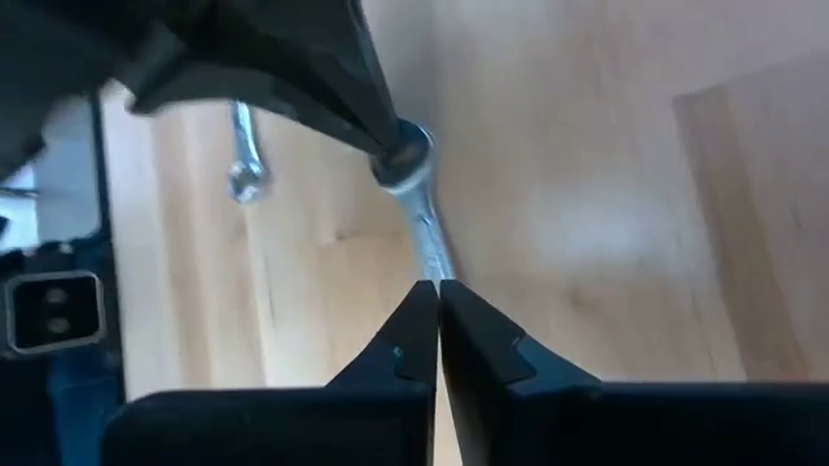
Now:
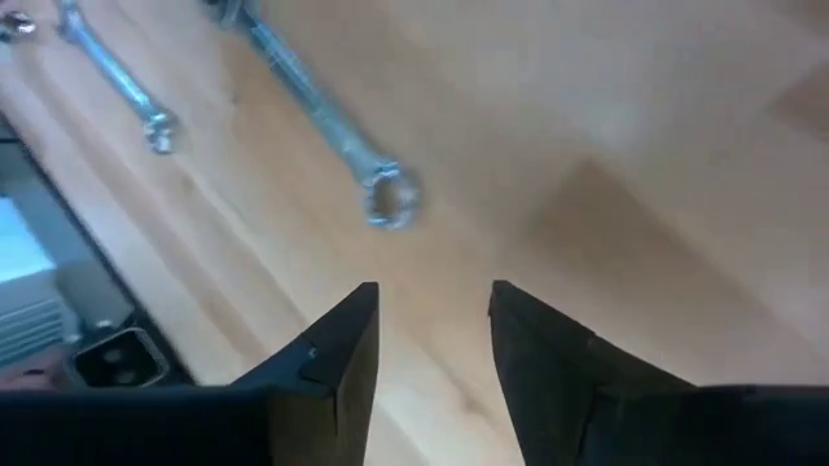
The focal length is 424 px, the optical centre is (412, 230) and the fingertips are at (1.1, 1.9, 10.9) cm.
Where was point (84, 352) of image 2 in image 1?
[28, 281]
